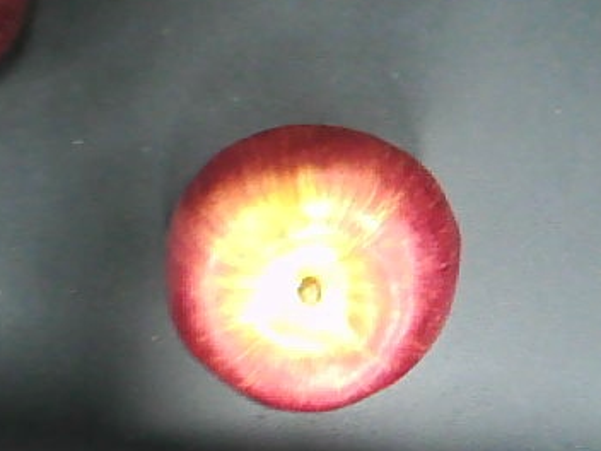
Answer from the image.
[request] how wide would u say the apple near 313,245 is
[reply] Approximately 2.9 in.
